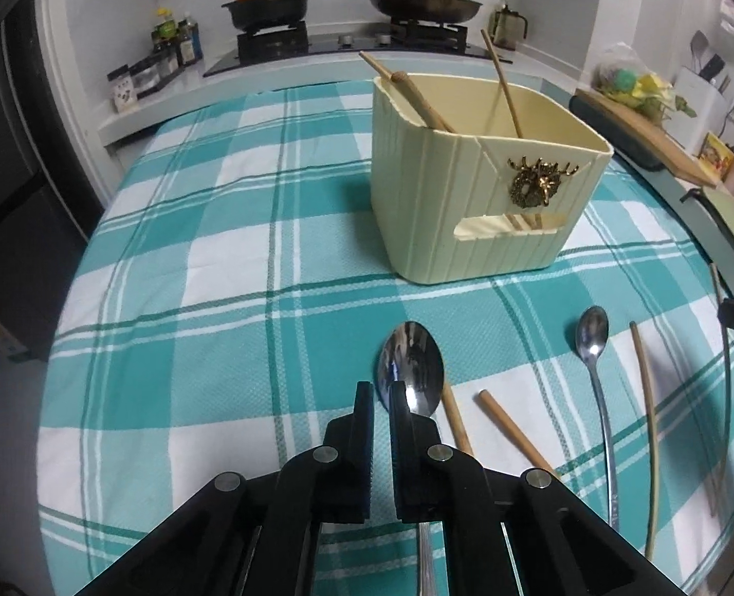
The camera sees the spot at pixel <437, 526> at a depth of 14.0 cm.
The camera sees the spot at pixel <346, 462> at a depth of 7.3 cm.
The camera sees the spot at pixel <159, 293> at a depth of 23.5 cm.
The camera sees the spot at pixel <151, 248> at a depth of 26.6 cm.
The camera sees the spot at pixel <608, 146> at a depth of 16.0 cm.
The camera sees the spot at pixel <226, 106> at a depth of 48.0 cm.
